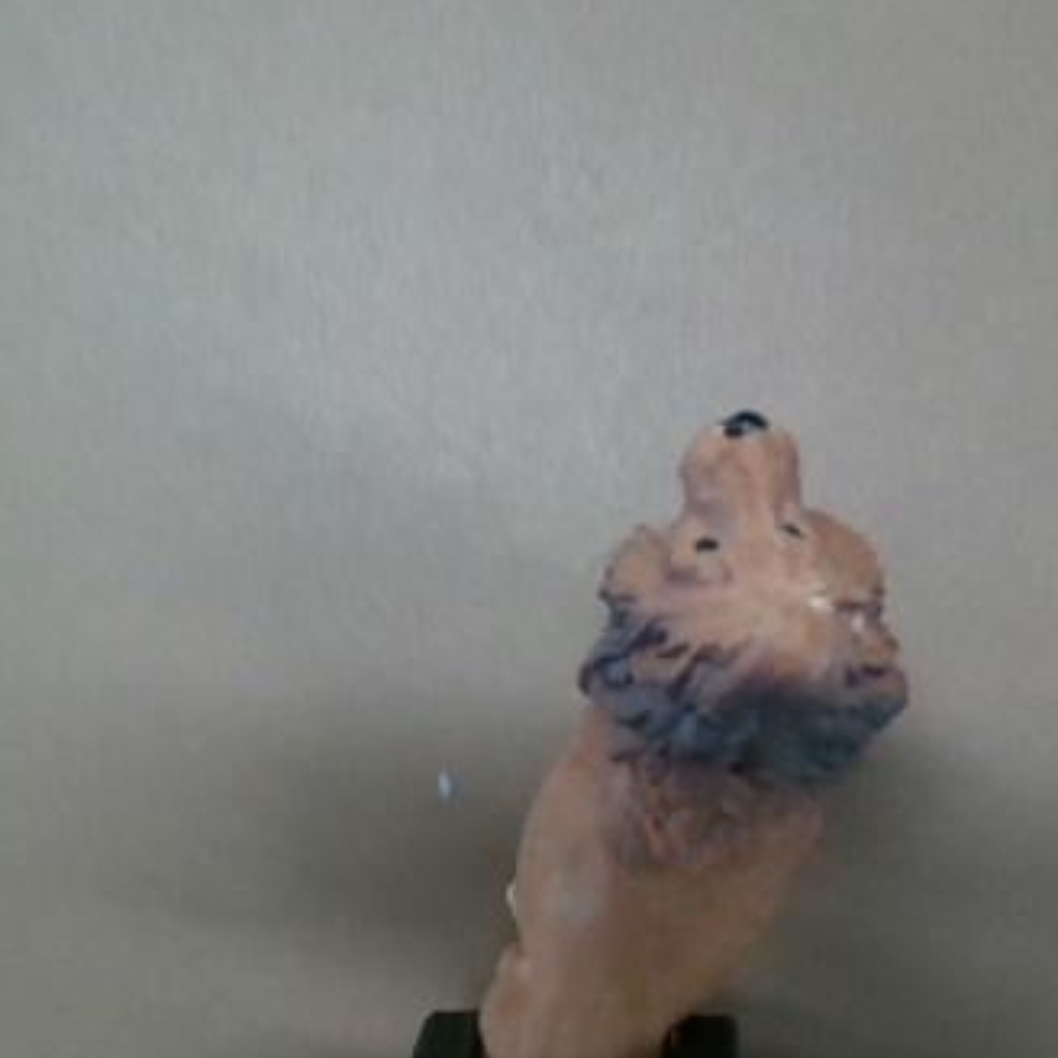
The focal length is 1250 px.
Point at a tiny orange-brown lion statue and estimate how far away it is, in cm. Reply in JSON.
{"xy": [743, 678], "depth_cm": 11.5}
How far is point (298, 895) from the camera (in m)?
0.190
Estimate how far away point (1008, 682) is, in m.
0.191
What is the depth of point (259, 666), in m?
0.188
